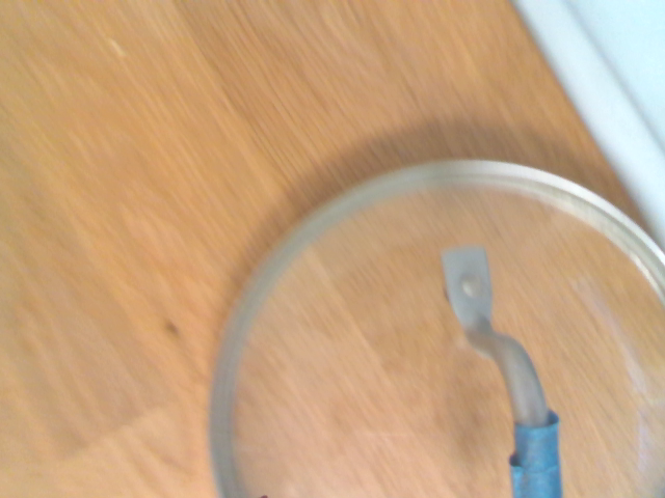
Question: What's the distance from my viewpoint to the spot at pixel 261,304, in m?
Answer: around 0.210 m

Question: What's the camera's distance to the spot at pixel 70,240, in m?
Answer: around 0.206 m

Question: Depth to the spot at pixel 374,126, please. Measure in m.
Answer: around 0.216 m

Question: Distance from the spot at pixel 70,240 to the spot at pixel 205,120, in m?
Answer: around 0.059 m

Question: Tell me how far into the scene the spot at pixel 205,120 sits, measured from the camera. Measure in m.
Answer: around 0.212 m

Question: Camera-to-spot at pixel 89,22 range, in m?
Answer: around 0.211 m

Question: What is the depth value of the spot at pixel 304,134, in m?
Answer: around 0.214 m

